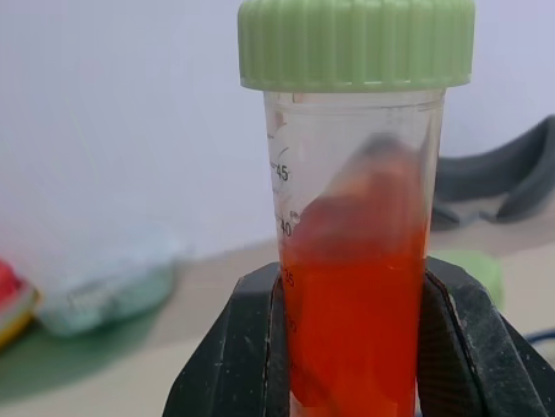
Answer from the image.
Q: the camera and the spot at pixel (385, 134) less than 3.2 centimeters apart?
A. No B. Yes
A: A
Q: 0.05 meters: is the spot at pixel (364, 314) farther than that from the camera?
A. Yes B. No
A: A
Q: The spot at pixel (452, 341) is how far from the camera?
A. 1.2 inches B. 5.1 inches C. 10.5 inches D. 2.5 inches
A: D
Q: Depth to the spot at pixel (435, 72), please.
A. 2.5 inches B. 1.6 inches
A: A
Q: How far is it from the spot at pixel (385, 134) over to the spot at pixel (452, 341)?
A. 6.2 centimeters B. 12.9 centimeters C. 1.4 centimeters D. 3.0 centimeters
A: D
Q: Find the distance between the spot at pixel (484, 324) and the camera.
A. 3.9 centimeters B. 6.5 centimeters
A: B
